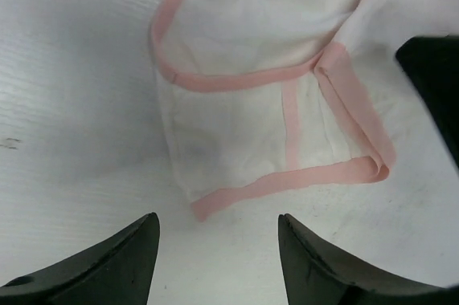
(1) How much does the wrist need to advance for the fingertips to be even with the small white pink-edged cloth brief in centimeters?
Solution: ~8.4 cm
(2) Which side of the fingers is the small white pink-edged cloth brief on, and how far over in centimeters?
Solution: 3.8 cm right
